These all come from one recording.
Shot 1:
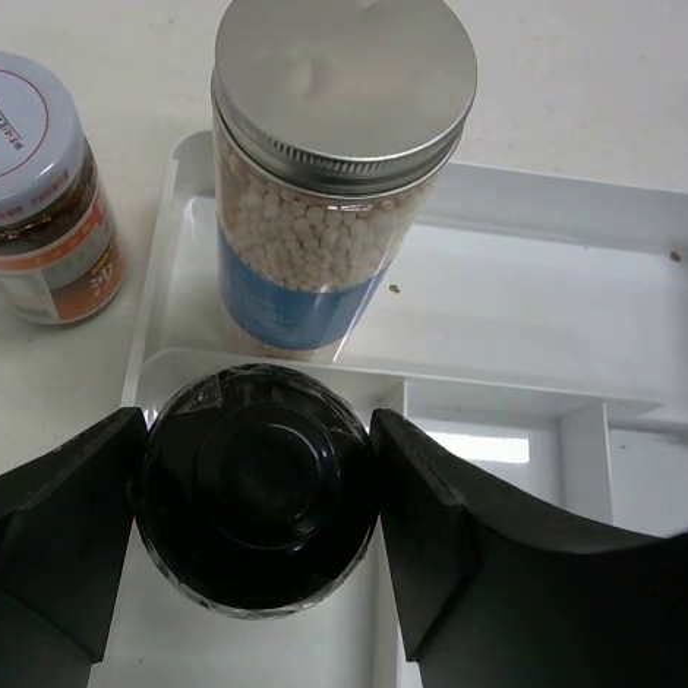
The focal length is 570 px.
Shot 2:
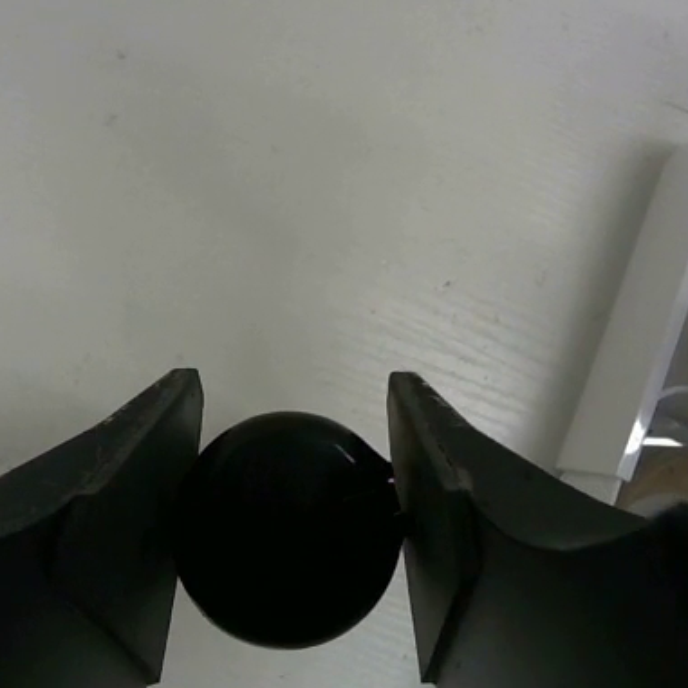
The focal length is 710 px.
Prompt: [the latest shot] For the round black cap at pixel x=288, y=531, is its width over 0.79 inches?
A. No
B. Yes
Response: B

